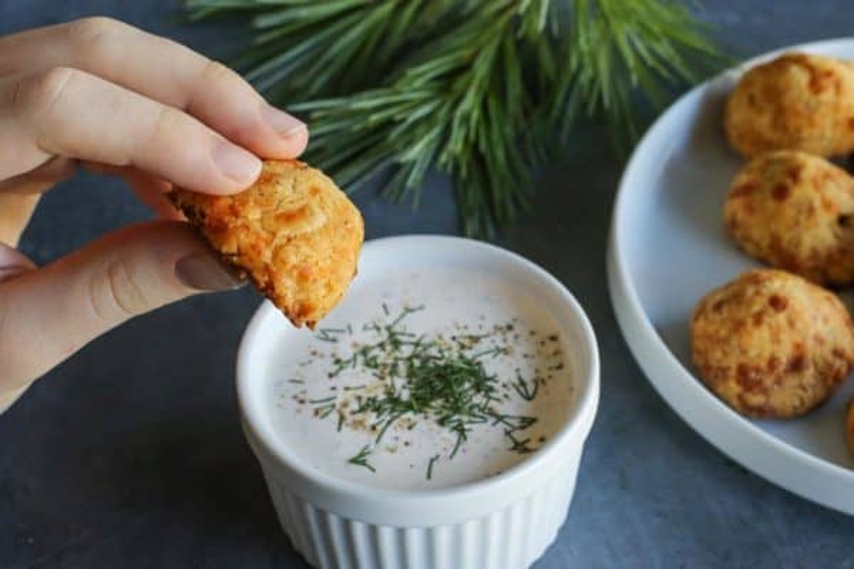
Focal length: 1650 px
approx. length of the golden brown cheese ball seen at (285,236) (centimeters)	4
